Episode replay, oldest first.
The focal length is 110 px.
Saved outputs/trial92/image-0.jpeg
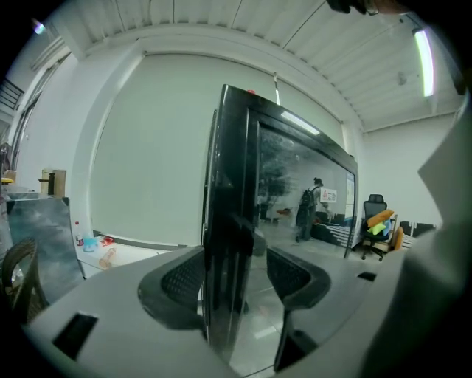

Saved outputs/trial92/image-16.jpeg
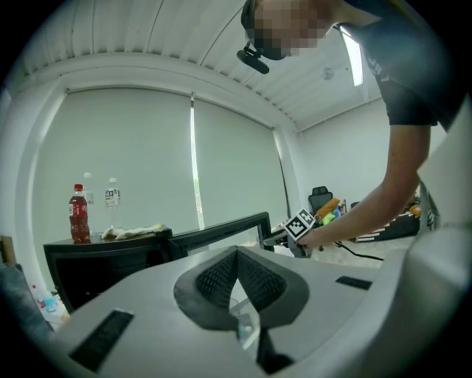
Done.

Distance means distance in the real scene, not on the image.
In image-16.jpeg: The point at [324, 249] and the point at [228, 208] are 1.945m apart.
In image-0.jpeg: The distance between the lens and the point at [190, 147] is 0.819m.
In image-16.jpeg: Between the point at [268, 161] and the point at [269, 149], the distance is 0.281m.
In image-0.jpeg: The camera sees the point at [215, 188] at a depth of 0.087m.
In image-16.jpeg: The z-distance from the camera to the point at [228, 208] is 1.222m.
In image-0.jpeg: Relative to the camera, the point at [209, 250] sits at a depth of 0.086m.
